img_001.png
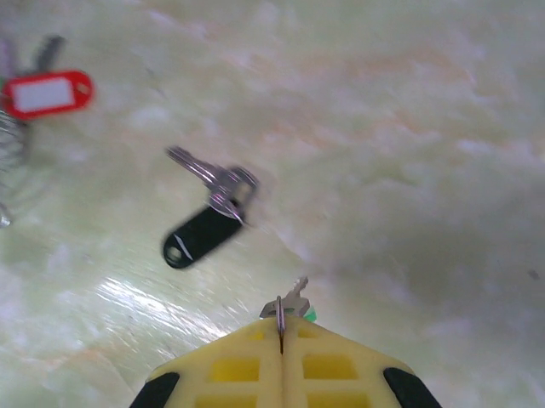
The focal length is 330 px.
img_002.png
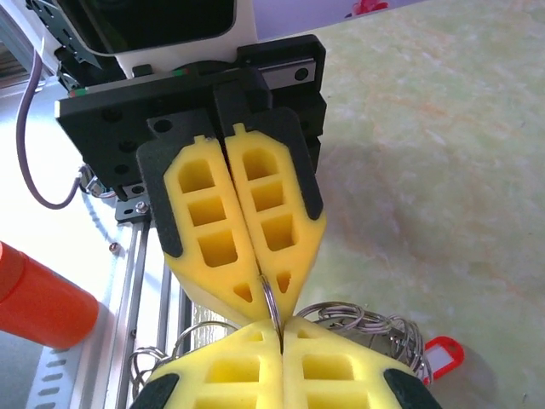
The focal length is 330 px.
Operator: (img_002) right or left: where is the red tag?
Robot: Right.
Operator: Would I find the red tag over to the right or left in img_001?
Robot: Left.
